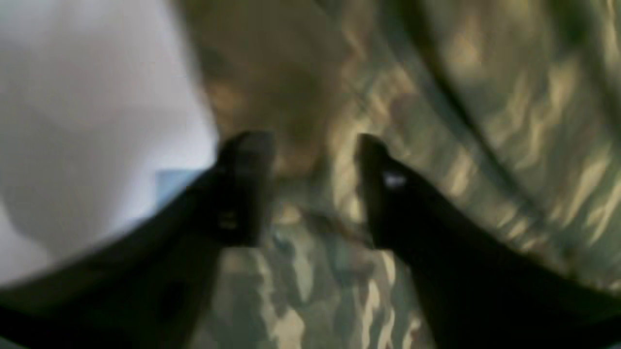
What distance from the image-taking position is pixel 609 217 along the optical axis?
20.7 cm

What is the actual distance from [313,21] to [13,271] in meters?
0.21

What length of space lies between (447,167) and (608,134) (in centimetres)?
13.6

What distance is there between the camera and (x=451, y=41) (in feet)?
0.54

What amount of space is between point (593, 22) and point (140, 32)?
28.6cm

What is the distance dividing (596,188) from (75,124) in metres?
0.35

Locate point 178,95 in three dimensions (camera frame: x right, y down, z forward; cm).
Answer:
(-7.1, -4.2, 14.1)

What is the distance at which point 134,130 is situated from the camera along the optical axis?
5.52 inches

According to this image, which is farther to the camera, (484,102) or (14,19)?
(484,102)

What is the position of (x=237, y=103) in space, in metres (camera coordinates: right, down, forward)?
(-0.038, -0.037, 0.139)

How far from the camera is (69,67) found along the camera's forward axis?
131 mm

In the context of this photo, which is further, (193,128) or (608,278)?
(608,278)

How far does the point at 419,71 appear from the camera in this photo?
0.16 meters

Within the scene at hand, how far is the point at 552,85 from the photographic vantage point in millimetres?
180

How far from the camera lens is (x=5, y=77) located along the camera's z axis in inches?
5.06

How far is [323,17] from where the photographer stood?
0.479ft

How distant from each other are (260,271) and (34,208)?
0.404ft

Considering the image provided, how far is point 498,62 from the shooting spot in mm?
171

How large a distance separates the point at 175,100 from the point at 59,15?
0.213 feet

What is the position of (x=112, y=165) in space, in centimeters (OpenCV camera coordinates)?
(-10.6, -0.5, 14.1)

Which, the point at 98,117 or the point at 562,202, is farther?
the point at 562,202
